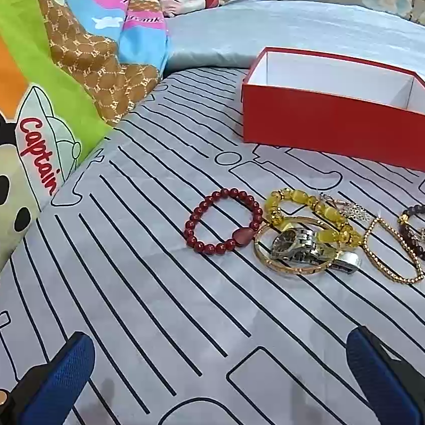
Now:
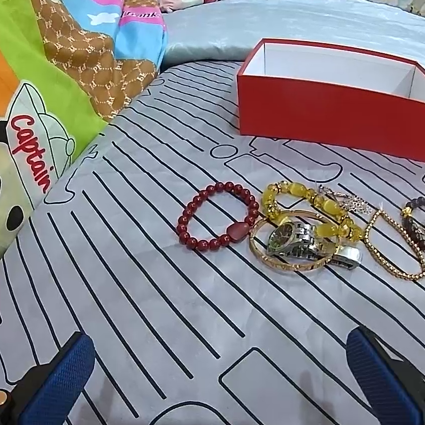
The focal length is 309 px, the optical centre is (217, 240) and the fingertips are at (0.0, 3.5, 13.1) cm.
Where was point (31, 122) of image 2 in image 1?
[39, 124]
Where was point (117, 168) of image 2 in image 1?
[124, 172]
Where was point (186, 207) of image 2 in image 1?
[192, 212]
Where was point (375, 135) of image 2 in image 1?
[374, 144]
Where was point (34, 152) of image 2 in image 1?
[42, 154]
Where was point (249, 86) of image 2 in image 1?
[253, 95]
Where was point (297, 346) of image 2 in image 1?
[300, 346]
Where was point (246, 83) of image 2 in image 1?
[249, 91]
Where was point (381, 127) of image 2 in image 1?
[379, 137]
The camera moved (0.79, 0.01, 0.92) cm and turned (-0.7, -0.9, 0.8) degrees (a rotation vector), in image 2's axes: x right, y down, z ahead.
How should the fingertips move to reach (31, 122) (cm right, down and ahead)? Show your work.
In image 1: (39, 124)
Lens distortion: too large to triangulate
Depth by eye ≈ 24.4 cm
Right of the camera ≈ -18.0 cm
Down from the camera ≈ -11.5 cm
Offset = (right, down, depth) - fingertips = (-18.0, -11.5, 24.4) - (0.0, 3.5, 13.1) = (-18.0, -15.0, 11.3) cm
If I closed now, would that point be between the fingertips? no
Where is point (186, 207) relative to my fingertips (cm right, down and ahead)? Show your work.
In image 1: (192, 212)
Lens distortion: too large to triangulate
Depth by eye ≈ 23.7 cm
Right of the camera = (x - centre x) · depth / focal length = (186 - 217) · 23.7 / 309 = -2.4 cm
Down from the camera = (y - centre y) · depth / focal length = (207 - 240) · 23.7 / 309 = -2.5 cm
Offset = (right, down, depth) - fingertips = (-2.4, -2.5, 23.7) - (0.0, 3.5, 13.1) = (-2.4, -6.0, 10.6) cm
If I closed now, would that point be between the fingertips? no
